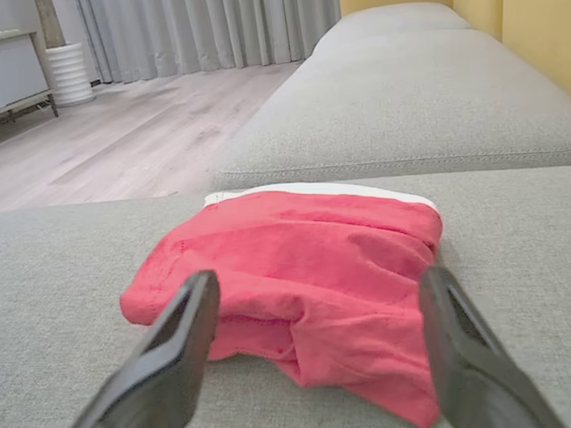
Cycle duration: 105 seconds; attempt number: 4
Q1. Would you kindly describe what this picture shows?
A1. A crumpled red piece of fabric with a white edge lies on a grey upholstered sofa between two dark gripper fingers, with a wooden floor, curtains and a white ribbed pot in the background.

Q2. Estimate the real-world distance between the spot at (x=250, y=158) and the folded garment @ (x=291, y=265). (Unit: millimetres) Roughly is fine. Say it as you would aloud.
A2. Four hundred seventy-two millimetres.

Q3. For the spot at (x=322, y=358) and the spot at (x=220, y=216), which is farther from the camera?
A3. The spot at (x=220, y=216).

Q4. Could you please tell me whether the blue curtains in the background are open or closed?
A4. The curtains in the background are actually grey, not blue, and they look drawn across.

Q5. Say the depth of the folded garment @ (x=291, y=265). (Unit: millimetres) Roughly is fine. Say it as you would aloud.
A5. Two hundred fifty-five millimetres.

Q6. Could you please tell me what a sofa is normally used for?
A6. A sofa is normally used for sitting or lounging on.

Q7. Estimate how far from the lens the spot at (x=125, y=92) is. (Unit: millimetres) Roughly is fine. Say it as you would aloud.
A7. Three thousand five hundred thirty-three millimetres.

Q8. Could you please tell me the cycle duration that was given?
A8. 105 seconds

